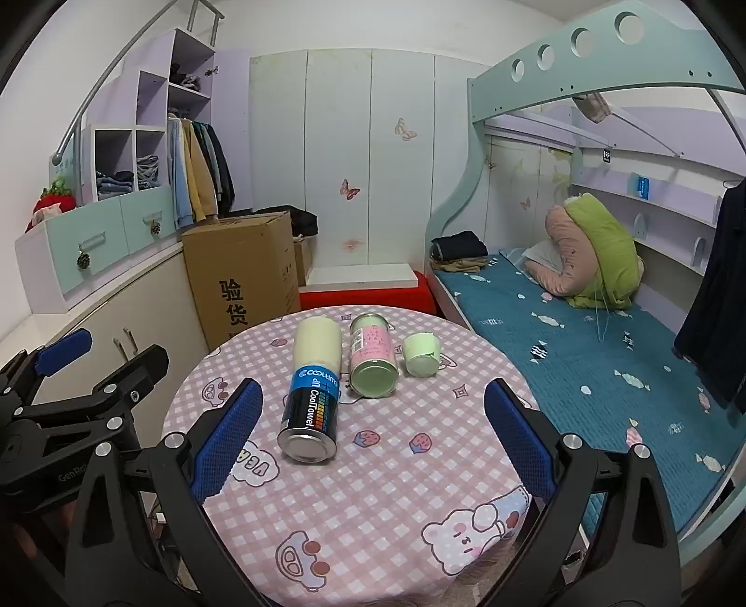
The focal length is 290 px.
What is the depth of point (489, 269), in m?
1.643
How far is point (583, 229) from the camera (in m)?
1.181
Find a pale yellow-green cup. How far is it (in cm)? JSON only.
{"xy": [420, 349], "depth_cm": 41.1}
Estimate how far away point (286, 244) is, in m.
1.251
